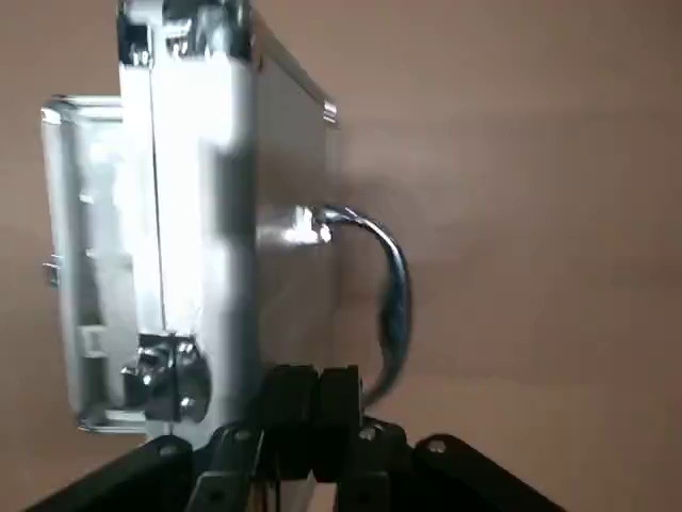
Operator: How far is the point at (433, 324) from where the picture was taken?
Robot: Relative to the camera, the point at (433, 324) sits at a depth of 0.427 m.
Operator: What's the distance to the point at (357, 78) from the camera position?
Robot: In camera coordinates, the point at (357, 78) has a depth of 0.390 m.
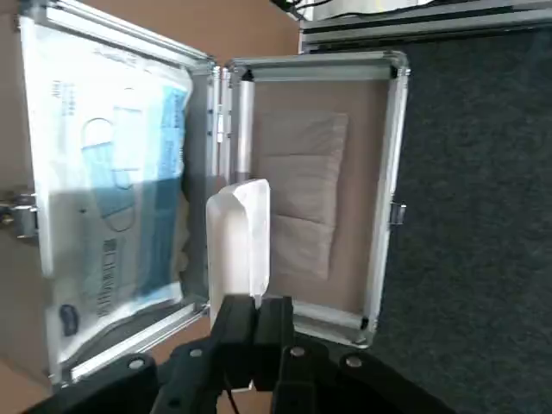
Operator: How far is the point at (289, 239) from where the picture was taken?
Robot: Relative to the camera, the point at (289, 239) sits at a depth of 0.338 m.
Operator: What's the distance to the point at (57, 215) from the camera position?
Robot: In camera coordinates, the point at (57, 215) has a depth of 0.221 m.
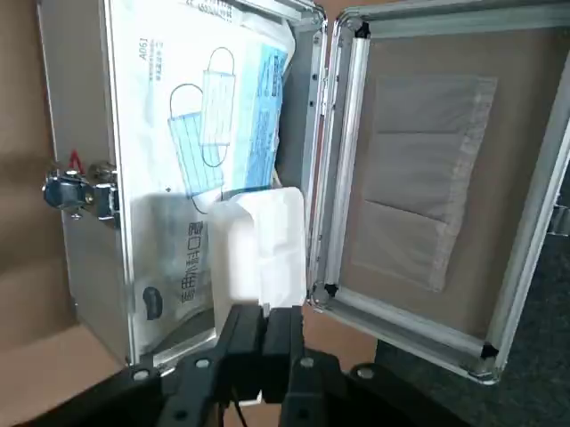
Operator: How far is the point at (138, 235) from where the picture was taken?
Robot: Relative to the camera, the point at (138, 235) sits at a depth of 0.210 m.
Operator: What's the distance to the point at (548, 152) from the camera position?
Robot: In camera coordinates, the point at (548, 152) has a depth of 0.203 m.
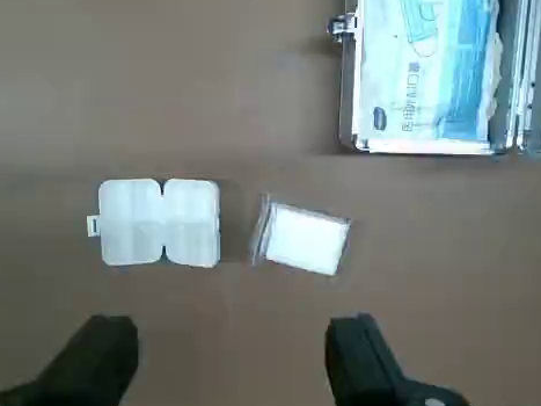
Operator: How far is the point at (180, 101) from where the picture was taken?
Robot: Relative to the camera, the point at (180, 101) sits at a depth of 0.560 m.
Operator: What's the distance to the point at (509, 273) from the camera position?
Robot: In camera coordinates, the point at (509, 273) has a depth of 0.587 m.
